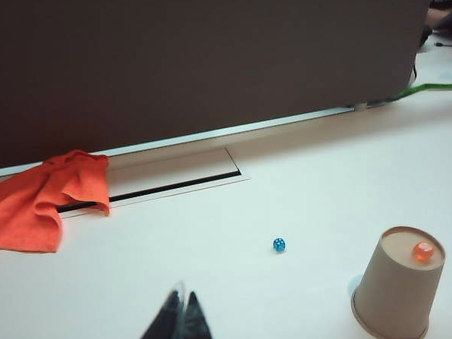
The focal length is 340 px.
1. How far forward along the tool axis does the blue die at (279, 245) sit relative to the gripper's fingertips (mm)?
It's 263 mm.
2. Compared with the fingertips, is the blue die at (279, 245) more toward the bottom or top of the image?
The blue die at (279, 245) is nearer the top of the image than the fingertips.
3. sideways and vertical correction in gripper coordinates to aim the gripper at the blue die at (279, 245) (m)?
Go 0.086 m right and 0.212 m down.
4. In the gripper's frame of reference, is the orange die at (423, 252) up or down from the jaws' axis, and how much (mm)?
Shift 128 mm down.
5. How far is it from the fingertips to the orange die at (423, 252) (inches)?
approx 10.9 in
